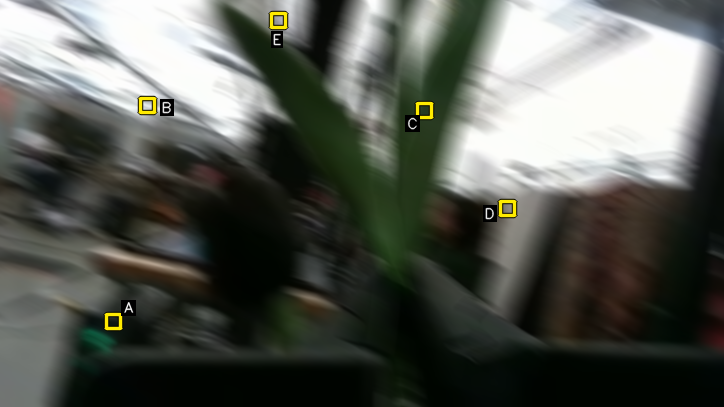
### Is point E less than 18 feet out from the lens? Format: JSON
{"answer": true}

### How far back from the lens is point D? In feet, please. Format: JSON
{"answer_ft": 11.4}

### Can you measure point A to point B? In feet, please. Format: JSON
{"answer_ft": 14.5}

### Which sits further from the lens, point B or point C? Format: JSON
{"answer": "point B"}

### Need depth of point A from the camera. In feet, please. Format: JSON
{"answer_ft": 4.1}

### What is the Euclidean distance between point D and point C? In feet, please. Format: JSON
{"answer_ft": 11.8}

